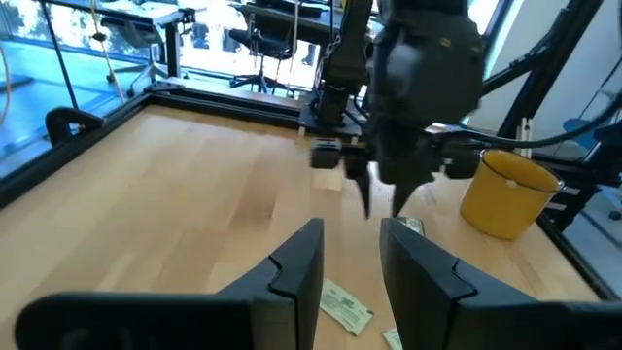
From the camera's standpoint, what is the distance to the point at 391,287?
9.1cm

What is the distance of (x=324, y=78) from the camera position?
0.582m

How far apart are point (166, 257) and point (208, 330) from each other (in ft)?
1.103

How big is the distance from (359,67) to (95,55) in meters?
3.434

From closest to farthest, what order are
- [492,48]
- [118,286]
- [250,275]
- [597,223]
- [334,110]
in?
[250,275] → [118,286] → [334,110] → [597,223] → [492,48]

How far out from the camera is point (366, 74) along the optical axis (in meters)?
0.565

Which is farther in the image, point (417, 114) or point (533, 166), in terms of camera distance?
point (533, 166)

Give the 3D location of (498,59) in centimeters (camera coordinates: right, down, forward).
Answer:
(166.7, -107.1, 282.3)

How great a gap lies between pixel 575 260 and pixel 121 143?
2.303 feet

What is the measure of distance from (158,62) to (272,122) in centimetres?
290.8

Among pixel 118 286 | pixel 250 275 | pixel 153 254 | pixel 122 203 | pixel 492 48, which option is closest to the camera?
pixel 250 275

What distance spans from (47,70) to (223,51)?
1.489 metres

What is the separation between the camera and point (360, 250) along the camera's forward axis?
391 mm

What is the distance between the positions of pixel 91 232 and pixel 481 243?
49.4 centimetres

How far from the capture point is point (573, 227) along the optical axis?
213.1 centimetres

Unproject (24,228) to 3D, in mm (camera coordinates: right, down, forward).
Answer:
(-306, 54, 329)

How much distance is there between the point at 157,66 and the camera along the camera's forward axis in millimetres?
2956

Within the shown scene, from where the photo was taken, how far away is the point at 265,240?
377mm

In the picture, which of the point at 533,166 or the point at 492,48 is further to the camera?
the point at 492,48

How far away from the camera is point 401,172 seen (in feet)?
0.966

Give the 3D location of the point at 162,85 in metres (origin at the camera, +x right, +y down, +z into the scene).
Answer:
(-0.319, -0.196, 0.661)

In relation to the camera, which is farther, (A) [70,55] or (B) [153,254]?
(A) [70,55]

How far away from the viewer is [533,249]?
0.457 metres
